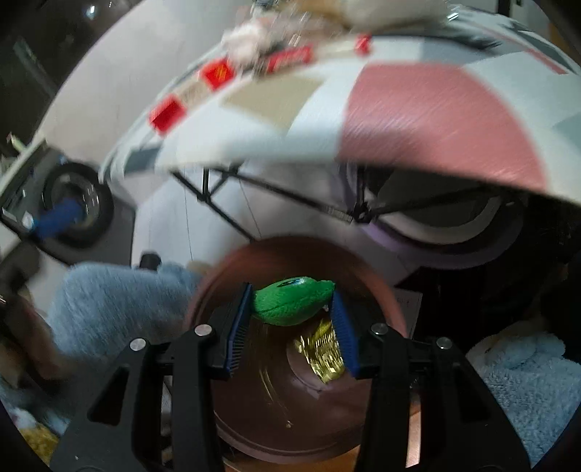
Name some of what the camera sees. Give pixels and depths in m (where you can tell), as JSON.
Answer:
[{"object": "washing machine door", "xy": [98, 195]}, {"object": "green wrapper", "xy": [292, 299], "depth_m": 0.102}, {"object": "gold wrapper", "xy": [323, 354]}, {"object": "bin", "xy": [276, 417]}]

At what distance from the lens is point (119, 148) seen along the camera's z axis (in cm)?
29.9

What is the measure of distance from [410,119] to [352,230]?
21.41 inches

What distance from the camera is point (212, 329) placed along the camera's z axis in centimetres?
7.6

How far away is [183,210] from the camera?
3.218 ft

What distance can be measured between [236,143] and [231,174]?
23.4cm

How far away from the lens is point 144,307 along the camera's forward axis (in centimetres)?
28.8

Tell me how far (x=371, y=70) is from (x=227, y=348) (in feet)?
0.46

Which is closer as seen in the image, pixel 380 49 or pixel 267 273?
pixel 380 49

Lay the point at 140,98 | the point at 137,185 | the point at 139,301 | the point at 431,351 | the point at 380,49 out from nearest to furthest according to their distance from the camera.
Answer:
the point at 431,351 < the point at 380,49 < the point at 139,301 < the point at 140,98 < the point at 137,185

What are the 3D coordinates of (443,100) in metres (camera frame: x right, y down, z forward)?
(0.061, -0.052, 0.061)

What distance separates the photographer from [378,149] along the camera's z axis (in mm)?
72

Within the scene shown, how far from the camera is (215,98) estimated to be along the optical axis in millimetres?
154

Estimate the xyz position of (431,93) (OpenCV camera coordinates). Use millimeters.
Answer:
(58, -58, 65)

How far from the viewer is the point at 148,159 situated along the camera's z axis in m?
0.17

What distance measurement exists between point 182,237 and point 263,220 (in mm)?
410

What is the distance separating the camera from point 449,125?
0.192ft

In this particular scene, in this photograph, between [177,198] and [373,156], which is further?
[177,198]
